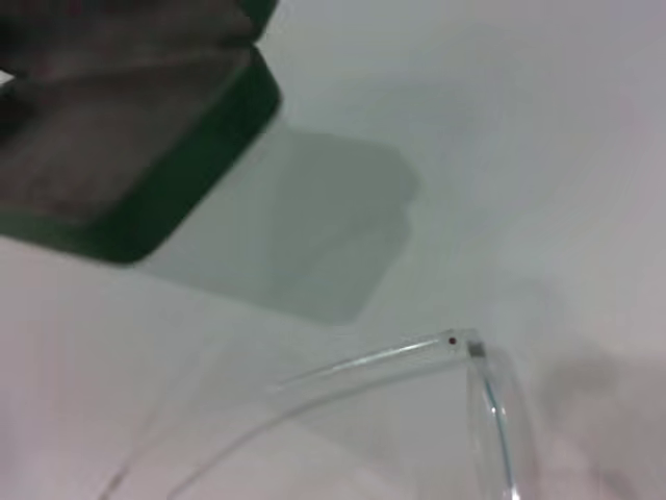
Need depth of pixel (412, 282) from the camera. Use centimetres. Around 31.7 centimetres.
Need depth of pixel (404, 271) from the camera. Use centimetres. Around 32.1 centimetres.
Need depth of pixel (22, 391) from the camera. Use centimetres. Around 31.9 centimetres.
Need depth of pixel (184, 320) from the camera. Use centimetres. Around 32.3 centimetres.
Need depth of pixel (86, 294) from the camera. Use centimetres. Around 34.3 centimetres.
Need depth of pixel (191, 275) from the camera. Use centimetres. Around 33.6 centimetres.
